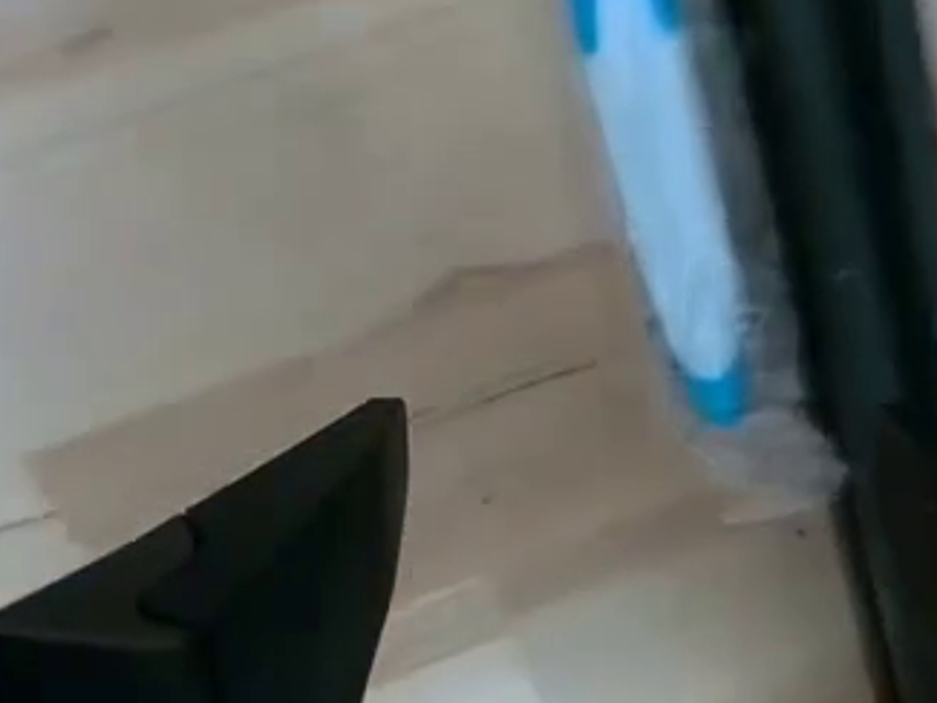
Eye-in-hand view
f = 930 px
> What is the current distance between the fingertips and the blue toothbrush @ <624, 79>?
43 millimetres
